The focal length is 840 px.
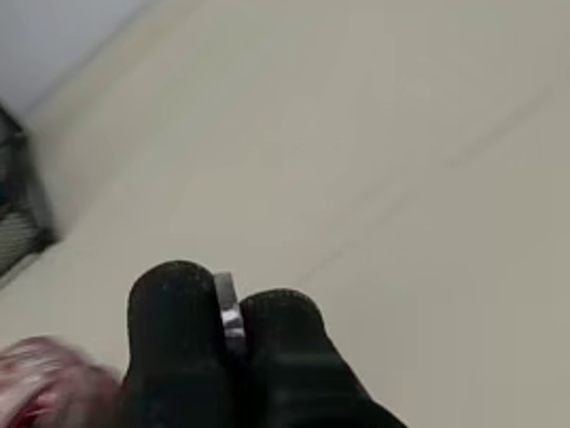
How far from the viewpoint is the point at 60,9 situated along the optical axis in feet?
2.06

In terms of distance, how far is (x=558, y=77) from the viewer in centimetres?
31.5

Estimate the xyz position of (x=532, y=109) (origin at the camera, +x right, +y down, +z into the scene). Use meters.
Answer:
(0.084, -0.036, 0.310)

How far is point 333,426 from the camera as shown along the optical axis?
0.07 metres

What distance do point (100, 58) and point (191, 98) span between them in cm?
17.8

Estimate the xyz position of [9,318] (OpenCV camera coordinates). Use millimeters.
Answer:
(-146, 56, 427)

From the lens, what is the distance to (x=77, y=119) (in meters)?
0.57

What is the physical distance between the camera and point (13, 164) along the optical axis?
1.795ft

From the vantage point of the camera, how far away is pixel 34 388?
21.3 cm

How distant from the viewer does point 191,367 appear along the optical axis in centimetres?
7.7

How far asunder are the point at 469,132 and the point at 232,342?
24.3 centimetres

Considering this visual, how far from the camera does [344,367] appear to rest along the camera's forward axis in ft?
0.26

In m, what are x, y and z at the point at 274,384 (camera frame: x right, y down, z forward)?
(-0.001, 0.015, 0.076)

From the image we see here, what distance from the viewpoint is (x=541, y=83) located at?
317mm
